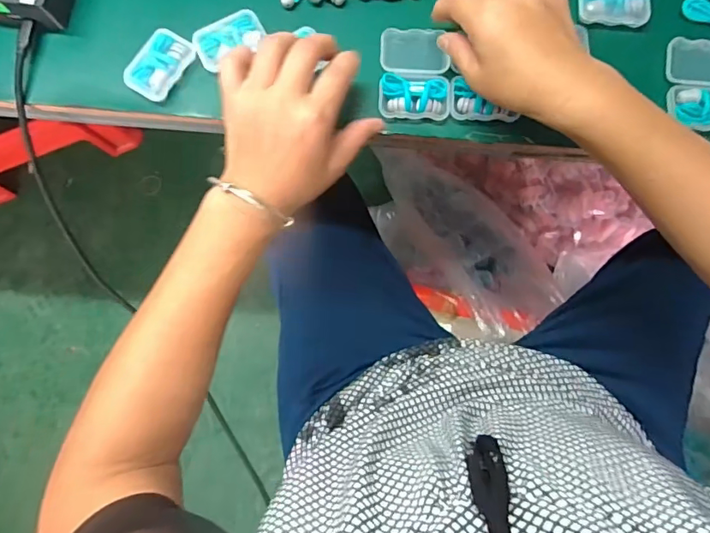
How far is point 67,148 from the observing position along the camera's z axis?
3.446 ft

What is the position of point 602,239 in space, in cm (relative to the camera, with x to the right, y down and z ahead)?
(50.5, -5.8, 98.6)

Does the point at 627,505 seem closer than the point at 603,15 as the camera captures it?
Yes

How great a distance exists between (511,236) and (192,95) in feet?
2.080

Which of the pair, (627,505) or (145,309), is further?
(145,309)

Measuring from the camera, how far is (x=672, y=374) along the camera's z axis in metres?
0.515

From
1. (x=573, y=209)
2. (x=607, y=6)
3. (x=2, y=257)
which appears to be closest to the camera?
(x=607, y=6)

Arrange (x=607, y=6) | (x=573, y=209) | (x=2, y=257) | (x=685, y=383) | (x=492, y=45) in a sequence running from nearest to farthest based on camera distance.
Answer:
(x=492, y=45)
(x=607, y=6)
(x=685, y=383)
(x=573, y=209)
(x=2, y=257)

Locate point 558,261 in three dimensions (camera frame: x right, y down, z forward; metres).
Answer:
(0.415, -0.013, 0.989)

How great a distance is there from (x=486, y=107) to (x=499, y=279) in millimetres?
565

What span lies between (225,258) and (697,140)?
302mm

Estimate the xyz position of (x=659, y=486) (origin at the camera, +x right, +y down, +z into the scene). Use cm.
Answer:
(16.7, 12.0, 27.8)

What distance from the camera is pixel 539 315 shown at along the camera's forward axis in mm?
628

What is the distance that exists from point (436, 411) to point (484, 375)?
5.8 centimetres

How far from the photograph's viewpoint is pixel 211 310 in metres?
0.322

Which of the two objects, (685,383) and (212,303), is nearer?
(212,303)

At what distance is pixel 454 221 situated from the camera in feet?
2.850

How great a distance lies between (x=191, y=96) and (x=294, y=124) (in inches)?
5.30

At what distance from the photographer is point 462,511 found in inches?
10.85

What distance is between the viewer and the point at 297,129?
30.7 centimetres

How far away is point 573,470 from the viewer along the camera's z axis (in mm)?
294

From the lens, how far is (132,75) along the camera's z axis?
36.9cm

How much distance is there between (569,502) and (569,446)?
5.4 centimetres
